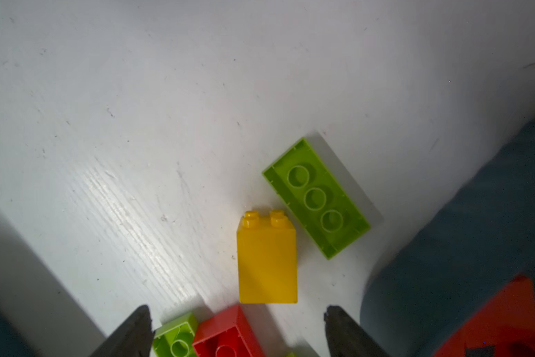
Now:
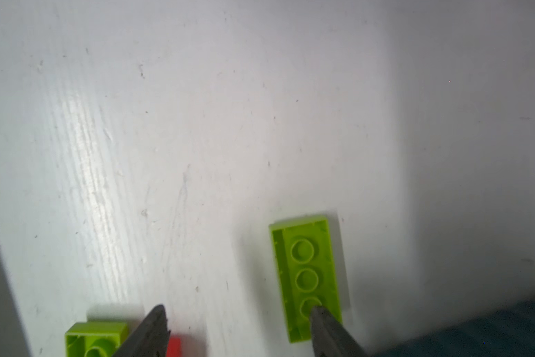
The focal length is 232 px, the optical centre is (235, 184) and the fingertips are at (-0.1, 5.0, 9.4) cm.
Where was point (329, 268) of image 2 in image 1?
[330, 178]
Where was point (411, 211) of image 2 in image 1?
[382, 88]
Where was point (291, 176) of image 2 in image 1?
[261, 123]
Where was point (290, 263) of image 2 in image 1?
[294, 192]
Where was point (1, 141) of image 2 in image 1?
[44, 222]
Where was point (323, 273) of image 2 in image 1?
[327, 186]
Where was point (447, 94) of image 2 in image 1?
out of view
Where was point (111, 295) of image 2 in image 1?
[171, 297]
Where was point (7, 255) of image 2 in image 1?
[86, 304]
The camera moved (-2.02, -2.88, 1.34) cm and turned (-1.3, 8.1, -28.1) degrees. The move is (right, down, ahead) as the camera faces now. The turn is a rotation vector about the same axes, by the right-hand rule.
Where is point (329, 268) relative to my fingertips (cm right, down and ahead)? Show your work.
Same point in image 1: (330, 178)
Lens distortion: small, but non-square pixels can throw off triangulation
Estimated depth ≈ 13.0 cm
Right of the camera ≈ 5.3 cm
Down from the camera ≈ 4.4 cm
From the fingertips = (right, down, depth) - fingertips = (5.3, 4.4, 13.0) - (-0.1, 5.0, 9.4) = (5.4, -0.6, 3.6) cm
Is that point where the fingertips would close? no
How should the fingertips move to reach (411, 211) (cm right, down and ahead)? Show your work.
Same point in image 1: (382, 88)
Lens distortion: small, but non-square pixels can throw off triangulation
Estimated depth ≈ 13.8 cm
Right of the camera = (x - centre x) * depth / focal length = (411 - 235) * 13.8 / 232 = 10.5 cm
Down from the camera = (y - centre y) * depth / focal length = (211 - 184) * 13.8 / 232 = 1.6 cm
From the fingertips = (right, down, depth) - fingertips = (10.5, 1.6, 13.8) - (-0.1, 5.0, 9.4) = (10.6, -3.4, 4.4) cm
Is that point where the fingertips would close? no
